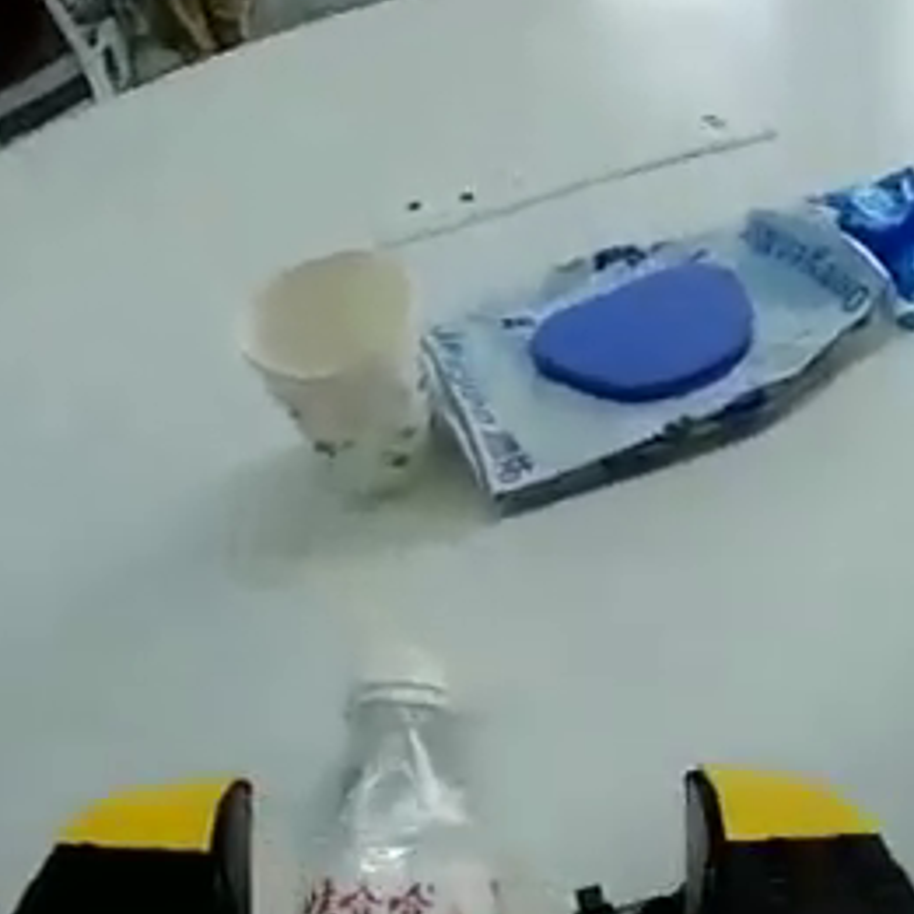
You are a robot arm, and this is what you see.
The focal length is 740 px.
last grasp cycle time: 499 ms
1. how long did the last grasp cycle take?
499 ms
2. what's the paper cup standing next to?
the wipes pack
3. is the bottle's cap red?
No, the bottle's cap is white.
4. Estimate the paper cup near (337, 358)'s real width, not how big it looks in the image. No need to be exact.
Around 57 mm.
5. How far does the blue disc near (646, 348) lie from the point of view of this shot? No need to be exact.
Around 315 mm.
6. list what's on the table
paper cup, wipes pack, plastic bottle, shiny blue packet
